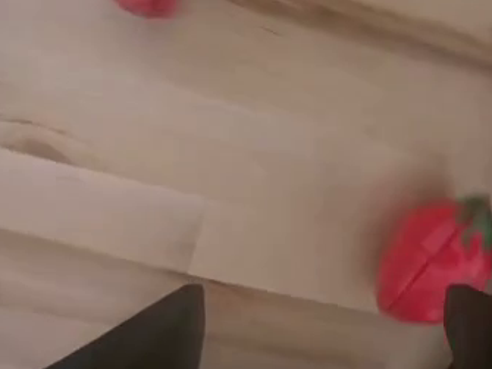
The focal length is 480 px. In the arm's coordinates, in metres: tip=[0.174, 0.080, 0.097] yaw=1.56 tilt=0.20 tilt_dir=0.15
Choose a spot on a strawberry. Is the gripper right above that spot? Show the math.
Strawberry: at (435, 258)
Where the gripper would land: (304, 124)
Gap right in the image ≈ 0.053 m
Gap up in the image ≈ -0.045 m
Image right, in the arm's axes = (cos(yaw), sin(yaw)) = (cos(1.56), sin(1.56)) = (0.011, 1.000)
Image up, in the arm's axes = (-sin(yaw), cos(yaw)) = (-1.000, 0.011)
Move = gap right × image right + gap up × image up = 0.053 × (0.011, 1.000) + (-0.045) × (-1.000, 0.011) = (0.046, 0.053) m
Goal = tip + move = (0.174, 0.080) + (0.046, 0.053) = (0.220, 0.133) m
Distance to move = √(0.046² + 0.053²) = 0.070 m
Lined up (within 0.02 m)? 0.070 ≥ 0.02, so no
